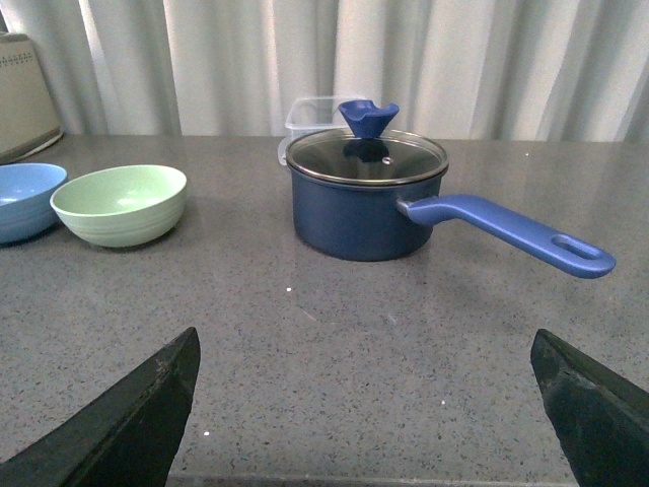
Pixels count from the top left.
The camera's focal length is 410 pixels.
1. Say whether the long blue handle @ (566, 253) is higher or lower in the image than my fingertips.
higher
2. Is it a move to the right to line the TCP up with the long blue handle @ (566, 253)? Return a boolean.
true
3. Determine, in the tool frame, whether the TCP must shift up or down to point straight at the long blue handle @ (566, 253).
down
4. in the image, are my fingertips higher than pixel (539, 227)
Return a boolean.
false
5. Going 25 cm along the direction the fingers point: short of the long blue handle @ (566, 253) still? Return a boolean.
false
